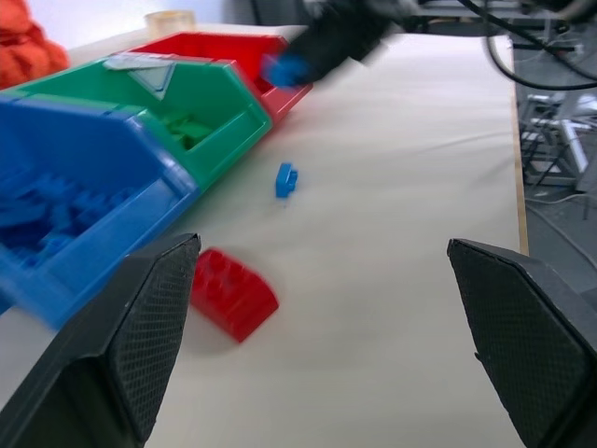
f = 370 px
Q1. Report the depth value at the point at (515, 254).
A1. 8.1 cm, roughly.

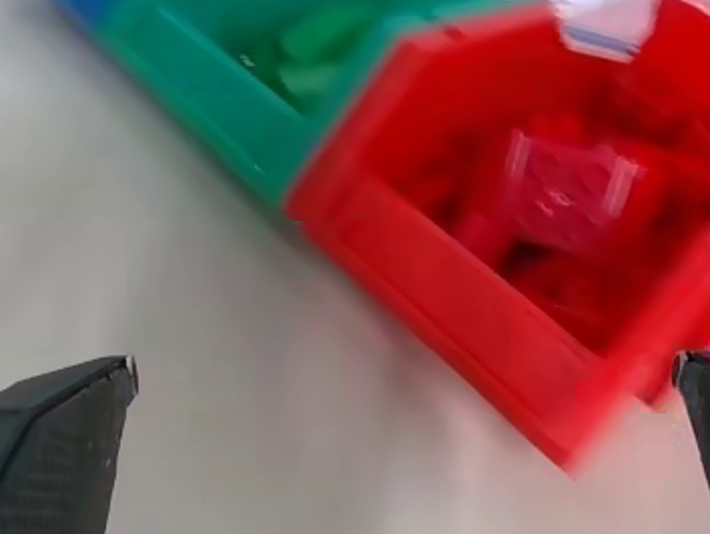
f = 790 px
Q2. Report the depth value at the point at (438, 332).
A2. 21.6 cm, roughly.

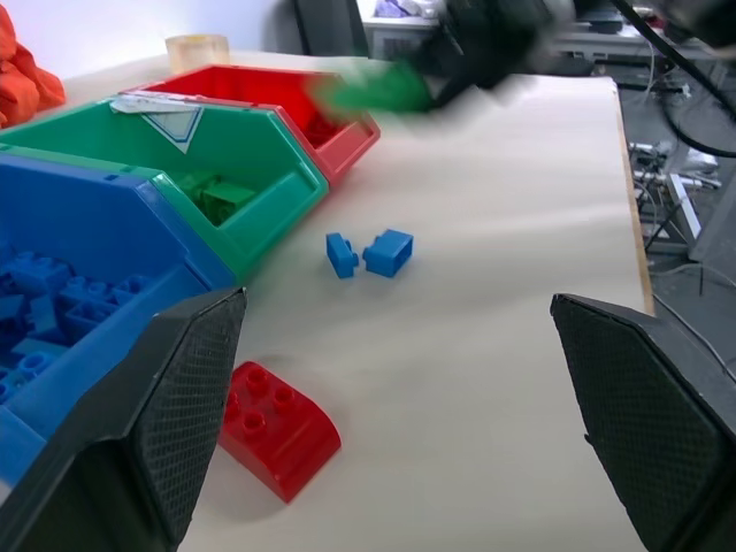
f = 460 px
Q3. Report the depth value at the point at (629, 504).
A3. 7.2 cm, roughly.

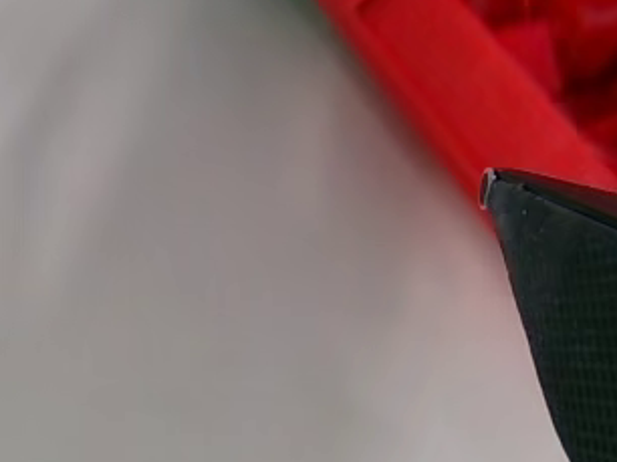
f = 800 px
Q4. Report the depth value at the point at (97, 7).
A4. 22.3 cm, roughly.

